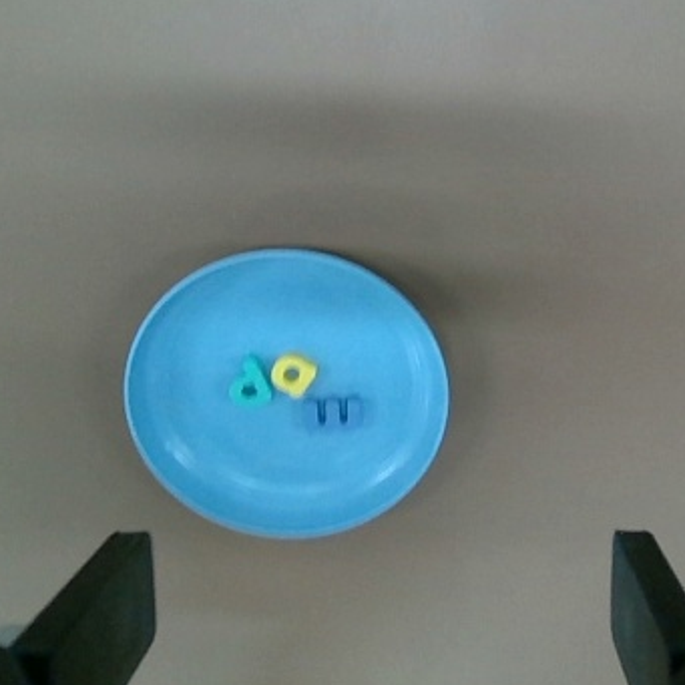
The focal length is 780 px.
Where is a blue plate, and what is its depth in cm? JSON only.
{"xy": [264, 461], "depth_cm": 51.2}
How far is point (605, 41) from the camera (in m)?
0.446
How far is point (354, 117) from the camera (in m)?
0.451
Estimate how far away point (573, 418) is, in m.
0.524
